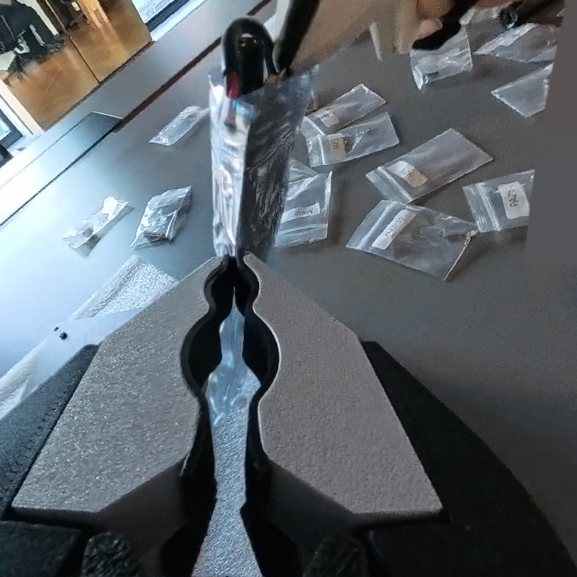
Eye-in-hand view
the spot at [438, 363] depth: 21 centimetres.
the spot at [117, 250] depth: 36 centimetres.
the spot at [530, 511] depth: 7 centimetres.
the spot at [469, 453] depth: 8 centimetres.
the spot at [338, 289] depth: 26 centimetres.
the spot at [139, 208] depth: 40 centimetres.
